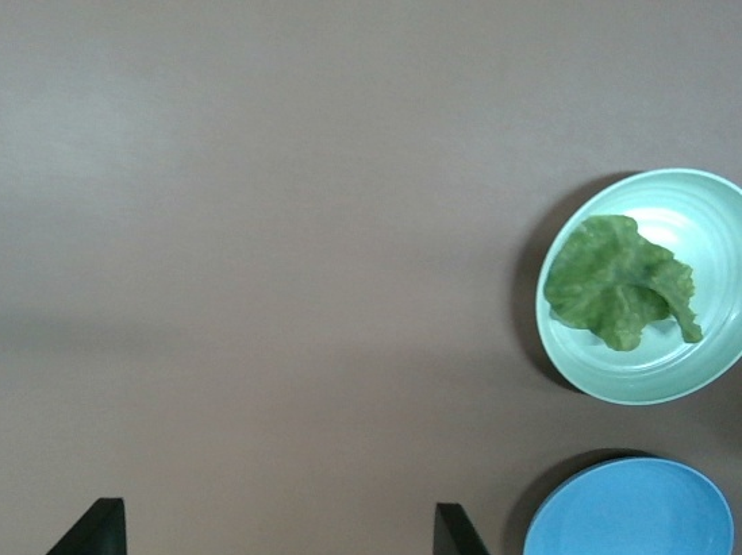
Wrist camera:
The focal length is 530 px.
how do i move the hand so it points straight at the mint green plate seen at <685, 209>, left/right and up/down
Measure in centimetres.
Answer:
32.0 cm to the right, 13.8 cm up.
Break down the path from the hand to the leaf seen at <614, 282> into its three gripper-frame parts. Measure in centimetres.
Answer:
25.7 cm to the right, 7.7 cm up, 27.2 cm forward.
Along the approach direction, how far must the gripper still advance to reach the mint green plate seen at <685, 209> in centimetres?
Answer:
28.2 cm.
